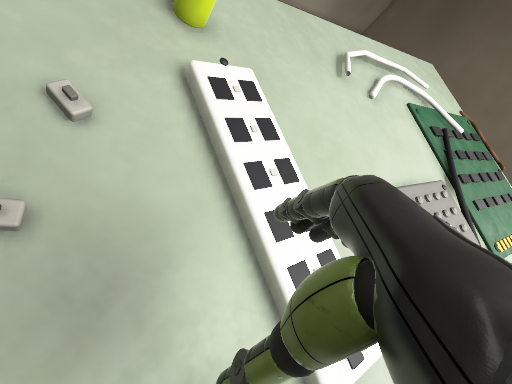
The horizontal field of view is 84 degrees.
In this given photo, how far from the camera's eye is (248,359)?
0.13 meters

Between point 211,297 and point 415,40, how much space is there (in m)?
3.46

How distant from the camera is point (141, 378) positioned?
276 mm

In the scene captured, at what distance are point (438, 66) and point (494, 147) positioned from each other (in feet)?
3.02

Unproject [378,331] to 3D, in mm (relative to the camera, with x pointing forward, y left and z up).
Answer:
(80, -34, -39)

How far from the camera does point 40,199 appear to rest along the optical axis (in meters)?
0.30

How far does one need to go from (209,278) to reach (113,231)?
0.12m

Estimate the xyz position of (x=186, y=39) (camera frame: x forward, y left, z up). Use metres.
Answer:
(0.525, 0.128, 0.281)

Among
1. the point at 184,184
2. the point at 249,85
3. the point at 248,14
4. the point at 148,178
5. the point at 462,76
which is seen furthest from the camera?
the point at 462,76

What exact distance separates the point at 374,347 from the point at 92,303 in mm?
362

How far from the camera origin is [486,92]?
8.092ft

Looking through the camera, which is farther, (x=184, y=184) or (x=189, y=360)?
(x=184, y=184)

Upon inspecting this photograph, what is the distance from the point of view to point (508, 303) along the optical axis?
2.43 inches

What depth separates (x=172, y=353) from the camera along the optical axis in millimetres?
298

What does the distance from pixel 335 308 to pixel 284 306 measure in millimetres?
295

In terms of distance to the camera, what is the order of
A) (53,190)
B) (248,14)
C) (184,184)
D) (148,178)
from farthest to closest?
(248,14)
(184,184)
(148,178)
(53,190)

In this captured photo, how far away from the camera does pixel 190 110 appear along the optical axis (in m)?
0.46

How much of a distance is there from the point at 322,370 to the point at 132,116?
16.11 inches

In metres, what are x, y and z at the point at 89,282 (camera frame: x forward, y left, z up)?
(0.287, 0.168, -0.091)

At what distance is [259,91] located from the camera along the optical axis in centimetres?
51.4

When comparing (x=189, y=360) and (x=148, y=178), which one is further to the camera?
(x=148, y=178)

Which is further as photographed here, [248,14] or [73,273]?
[248,14]

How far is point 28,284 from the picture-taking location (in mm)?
263
